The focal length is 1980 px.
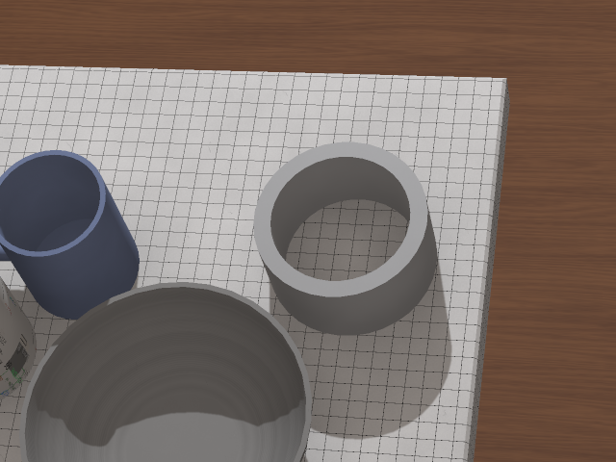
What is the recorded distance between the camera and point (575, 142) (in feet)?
6.916

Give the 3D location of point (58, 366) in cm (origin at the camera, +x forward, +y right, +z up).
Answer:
(106.2, -13.4, -7.2)

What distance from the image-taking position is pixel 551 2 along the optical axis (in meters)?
2.198

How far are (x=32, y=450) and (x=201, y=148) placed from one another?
8.60 inches

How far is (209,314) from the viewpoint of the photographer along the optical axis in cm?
107.2

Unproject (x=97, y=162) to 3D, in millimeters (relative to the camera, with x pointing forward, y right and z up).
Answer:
(1164, -124, 40)

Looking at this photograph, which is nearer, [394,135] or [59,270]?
[59,270]

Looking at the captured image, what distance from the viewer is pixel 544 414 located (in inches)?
77.46

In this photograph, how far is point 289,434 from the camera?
3.416 ft

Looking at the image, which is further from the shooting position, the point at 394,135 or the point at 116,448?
the point at 394,135

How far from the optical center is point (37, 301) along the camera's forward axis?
1125mm

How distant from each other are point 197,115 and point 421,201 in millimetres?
173

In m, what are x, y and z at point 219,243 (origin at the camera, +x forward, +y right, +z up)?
(1.125, -0.050, -0.007)

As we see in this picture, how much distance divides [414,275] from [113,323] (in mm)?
165

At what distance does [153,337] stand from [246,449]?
82 mm

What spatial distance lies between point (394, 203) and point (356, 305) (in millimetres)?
82

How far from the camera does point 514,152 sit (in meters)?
2.115

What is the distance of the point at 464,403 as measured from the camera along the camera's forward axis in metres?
1.054

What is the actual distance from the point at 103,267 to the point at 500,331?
0.989 meters

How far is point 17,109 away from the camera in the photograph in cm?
119.2
